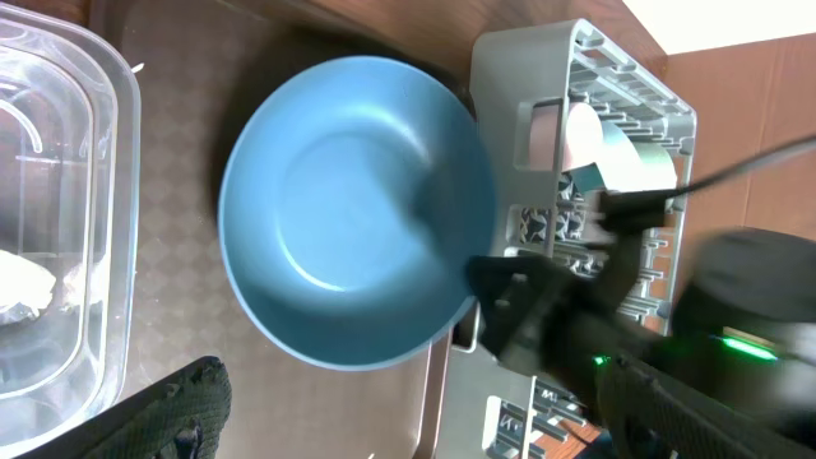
From the hand's current position, the light-blue bowl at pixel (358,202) is to the left.
The forward offset of the light-blue bowl from the gripper's fingertips along the tool axis is 214 mm.
